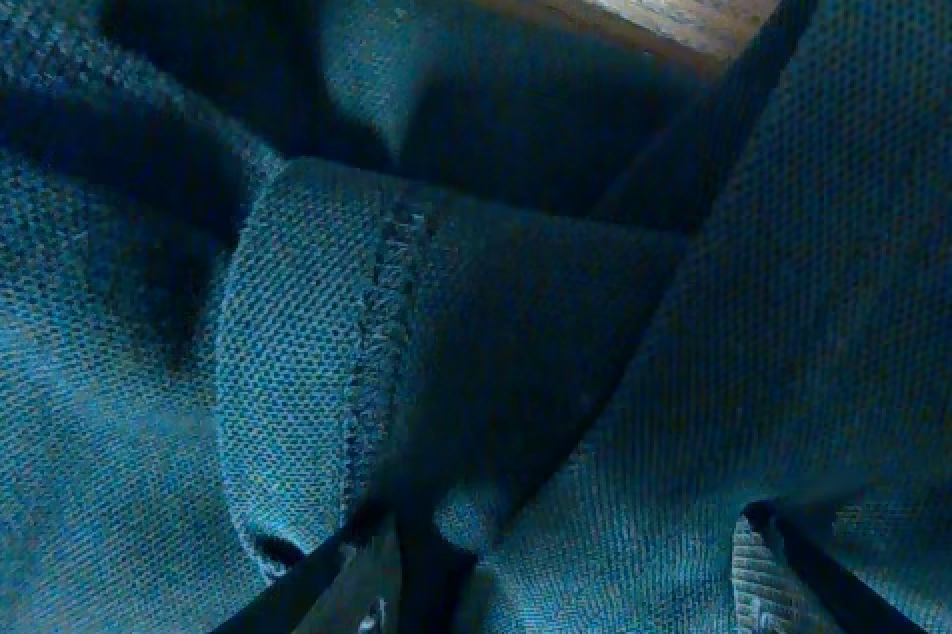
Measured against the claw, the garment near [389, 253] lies left.
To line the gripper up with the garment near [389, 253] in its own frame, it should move 0.023 meters to the left and 0.043 meters up.
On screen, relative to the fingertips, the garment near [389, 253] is higher.
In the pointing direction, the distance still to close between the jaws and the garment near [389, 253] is 0.011 meters.
